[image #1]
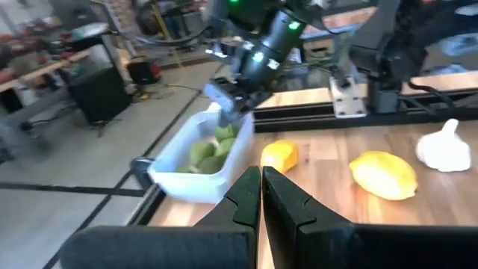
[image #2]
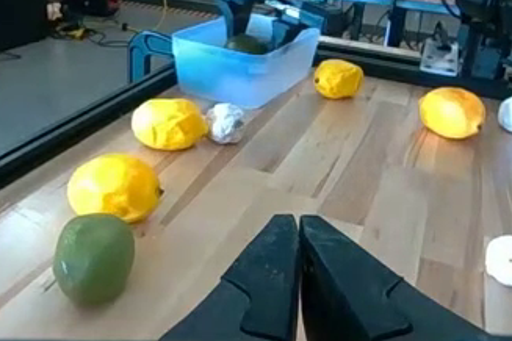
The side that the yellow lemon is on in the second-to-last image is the right.
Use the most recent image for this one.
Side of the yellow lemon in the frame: left.
